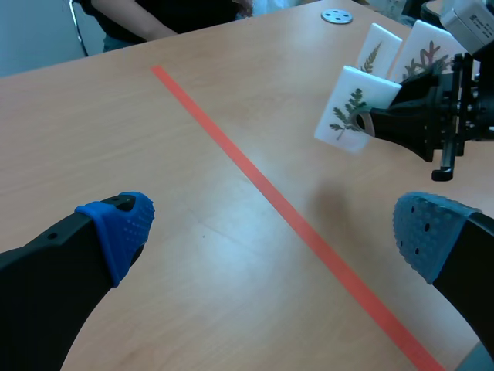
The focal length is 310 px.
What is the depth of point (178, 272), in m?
0.310
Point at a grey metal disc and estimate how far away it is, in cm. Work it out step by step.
Position in the image: (333, 15)
Opposite edges: (321, 16), (352, 16)
Size in the image = 352 - 321 = 31 px
True size: about 7.7 cm
Depth = focal length * true size / size in the image = 310 * 7.7 / 31 = 77.0 cm
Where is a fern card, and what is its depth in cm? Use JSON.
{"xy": [359, 89], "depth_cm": 29.0}
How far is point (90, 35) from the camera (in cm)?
92.5
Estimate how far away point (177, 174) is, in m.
0.391
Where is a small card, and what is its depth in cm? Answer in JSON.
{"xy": [381, 45], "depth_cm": 45.2}
